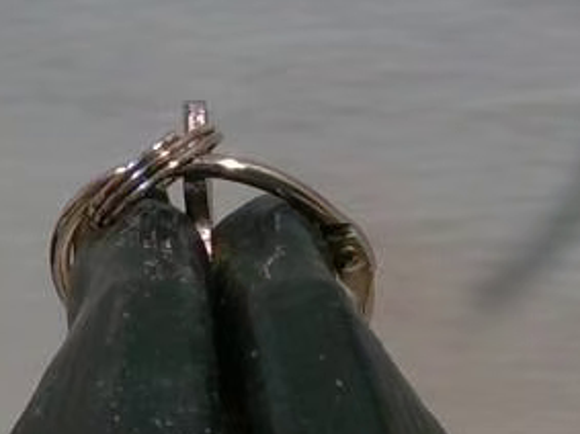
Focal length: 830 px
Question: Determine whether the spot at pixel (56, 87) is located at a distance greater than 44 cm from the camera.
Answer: no

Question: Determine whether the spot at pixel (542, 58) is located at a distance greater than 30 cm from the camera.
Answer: no

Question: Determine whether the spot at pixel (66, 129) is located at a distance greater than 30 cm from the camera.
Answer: no

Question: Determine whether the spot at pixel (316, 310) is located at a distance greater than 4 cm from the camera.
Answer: yes

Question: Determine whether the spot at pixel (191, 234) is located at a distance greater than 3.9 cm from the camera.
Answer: yes

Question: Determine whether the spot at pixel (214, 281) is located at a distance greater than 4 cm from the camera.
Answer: yes

